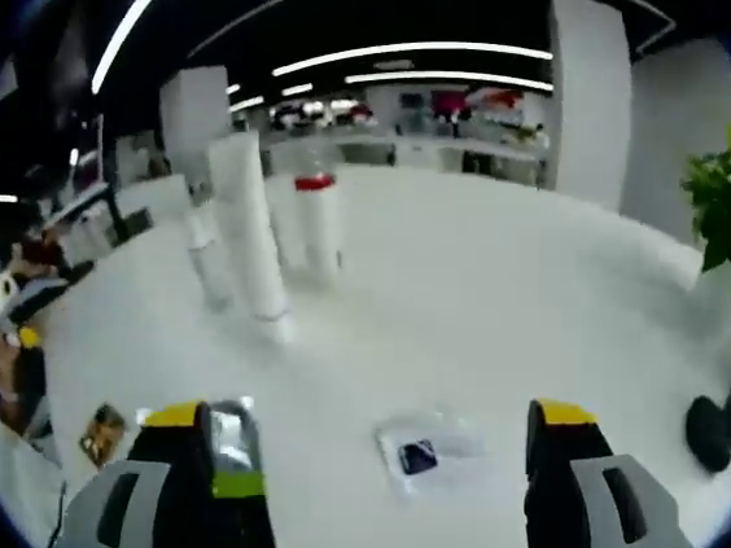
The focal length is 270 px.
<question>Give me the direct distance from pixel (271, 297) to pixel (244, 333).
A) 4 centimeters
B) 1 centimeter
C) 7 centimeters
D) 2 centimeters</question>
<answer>C</answer>
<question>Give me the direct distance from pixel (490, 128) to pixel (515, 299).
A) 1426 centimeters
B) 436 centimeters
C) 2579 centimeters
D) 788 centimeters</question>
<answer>B</answer>
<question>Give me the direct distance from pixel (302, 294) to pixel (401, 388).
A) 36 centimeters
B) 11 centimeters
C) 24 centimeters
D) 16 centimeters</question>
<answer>D</answer>
